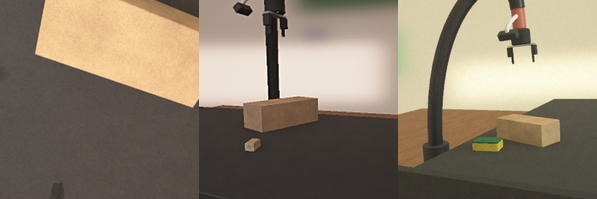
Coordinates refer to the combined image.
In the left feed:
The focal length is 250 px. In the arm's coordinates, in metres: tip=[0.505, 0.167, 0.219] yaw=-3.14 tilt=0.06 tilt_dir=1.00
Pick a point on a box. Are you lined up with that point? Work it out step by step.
Box: at (129, 37)
Going straight down, the gripper lands at: (130, 43)
Gap right in the image ≈ -0.002 m
Gap up in the image ≈ 0.008 m
Image right, in the arm's axes = (cos(yaw), sin(yaw)) = (cos(-3.14), sin(-3.14)) = (-1.000, -0.002)
Image up, in the arm's axes = (-sin(yaw), cos(yaw)) = (0.002, -1.000)
Move = gap right · image right + gap up · image up = -0.002 · (-1.000, -0.002) + 0.008 · (0.002, -1.000) = (0.002, -0.008) m
Target = tip + move = (0.505, 0.167) + (0.002, -0.008) = (0.507, 0.159) m
Distance to move = √(0.002² + (-0.008)²) = 0.008 m
Lined up (within 0.02 m)? 0.008 < 0.02, so yes
